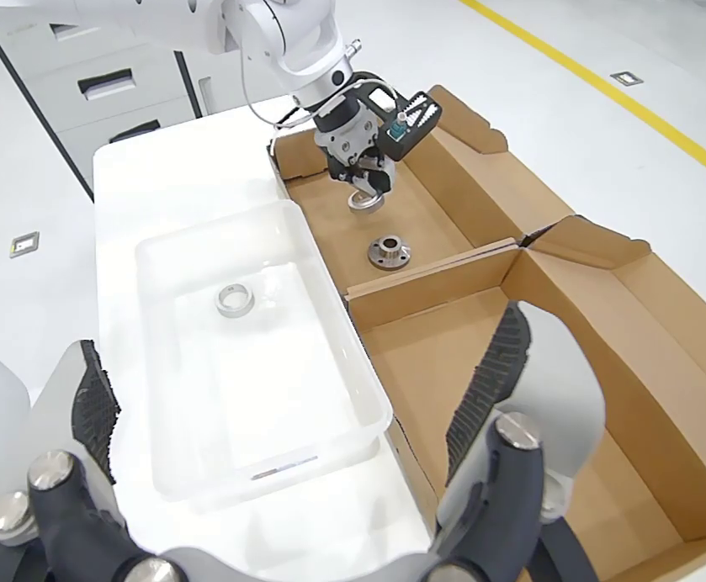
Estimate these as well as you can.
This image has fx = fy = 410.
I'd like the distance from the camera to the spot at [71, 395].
From the lens, the spot at [71, 395] is about 8.5 cm away.
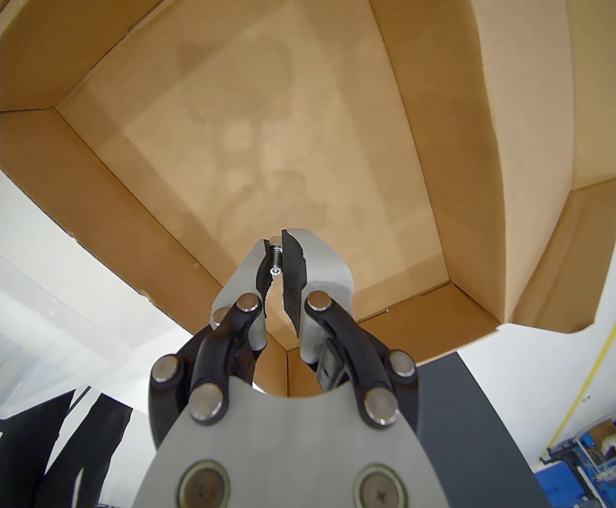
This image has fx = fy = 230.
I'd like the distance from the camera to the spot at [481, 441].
From the lens, the spot at [481, 441] is about 56.5 cm away.
